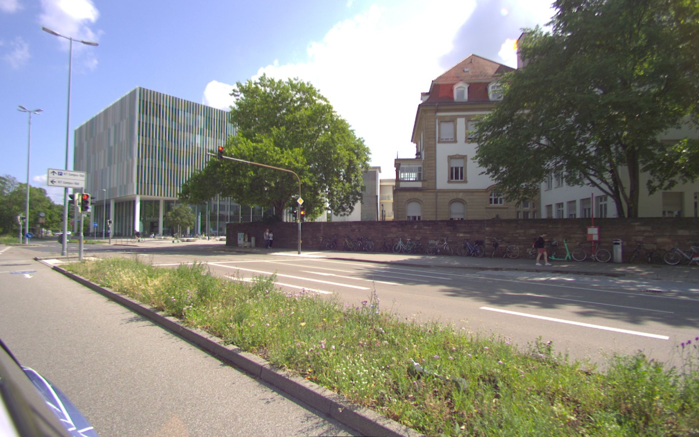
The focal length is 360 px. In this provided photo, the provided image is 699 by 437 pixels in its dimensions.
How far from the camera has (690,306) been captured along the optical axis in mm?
8328

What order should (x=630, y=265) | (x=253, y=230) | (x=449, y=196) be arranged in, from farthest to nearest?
(x=449, y=196)
(x=253, y=230)
(x=630, y=265)

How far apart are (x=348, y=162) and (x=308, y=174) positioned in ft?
16.1

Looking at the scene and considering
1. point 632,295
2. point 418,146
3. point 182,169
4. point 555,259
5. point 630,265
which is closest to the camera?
point 632,295

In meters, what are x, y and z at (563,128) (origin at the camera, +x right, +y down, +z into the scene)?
(10.39, -4.11, 17.24)

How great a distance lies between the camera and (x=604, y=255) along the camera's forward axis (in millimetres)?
18395

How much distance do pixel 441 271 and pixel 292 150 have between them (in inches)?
658

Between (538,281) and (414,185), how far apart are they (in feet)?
91.4

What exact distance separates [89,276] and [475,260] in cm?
1762

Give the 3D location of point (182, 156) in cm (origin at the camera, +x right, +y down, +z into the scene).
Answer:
(-3322, -1208, 7466)

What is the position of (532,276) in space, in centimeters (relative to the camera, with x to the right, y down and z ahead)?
(760, 233, 1462)

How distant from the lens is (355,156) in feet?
111

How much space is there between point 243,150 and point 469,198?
2423 cm

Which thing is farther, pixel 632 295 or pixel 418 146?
pixel 418 146

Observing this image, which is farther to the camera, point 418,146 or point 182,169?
point 182,169

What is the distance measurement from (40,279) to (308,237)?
20992mm

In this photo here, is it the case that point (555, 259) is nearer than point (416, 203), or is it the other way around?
point (555, 259)

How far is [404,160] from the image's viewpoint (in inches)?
1773

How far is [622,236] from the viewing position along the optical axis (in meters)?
18.4

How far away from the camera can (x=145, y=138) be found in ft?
228

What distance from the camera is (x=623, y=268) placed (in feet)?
51.6

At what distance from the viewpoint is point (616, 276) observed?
47.8 feet

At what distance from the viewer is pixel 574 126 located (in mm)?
17869
